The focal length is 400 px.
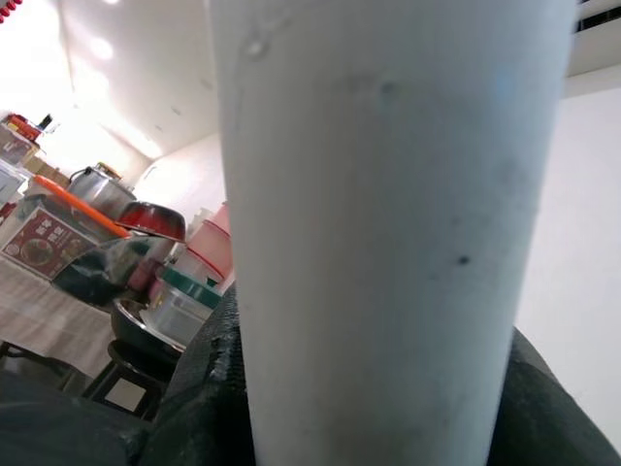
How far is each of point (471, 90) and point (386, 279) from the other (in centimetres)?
2.8

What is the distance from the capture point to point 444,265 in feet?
0.186

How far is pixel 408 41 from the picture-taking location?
0.171 feet

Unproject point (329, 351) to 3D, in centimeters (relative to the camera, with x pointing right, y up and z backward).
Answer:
(0.2, -1.8, -6.0)

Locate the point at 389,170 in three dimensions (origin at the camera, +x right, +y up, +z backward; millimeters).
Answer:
(10, 8, -54)

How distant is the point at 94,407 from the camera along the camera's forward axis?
860 millimetres

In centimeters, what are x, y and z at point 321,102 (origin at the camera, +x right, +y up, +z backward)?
(0.1, 1.7, -5.3)

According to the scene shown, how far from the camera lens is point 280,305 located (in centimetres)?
6.2

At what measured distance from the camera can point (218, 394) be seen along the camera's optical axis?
63 mm

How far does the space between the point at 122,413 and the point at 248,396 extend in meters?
0.988

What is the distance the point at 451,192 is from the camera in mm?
55

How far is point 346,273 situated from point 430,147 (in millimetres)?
21

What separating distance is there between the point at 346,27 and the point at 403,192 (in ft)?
0.075

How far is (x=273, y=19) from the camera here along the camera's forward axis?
0.176 feet

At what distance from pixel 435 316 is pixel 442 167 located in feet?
0.070

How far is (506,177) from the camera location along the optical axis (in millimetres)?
58

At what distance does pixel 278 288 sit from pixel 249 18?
0.039 metres

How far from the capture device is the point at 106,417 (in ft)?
2.795
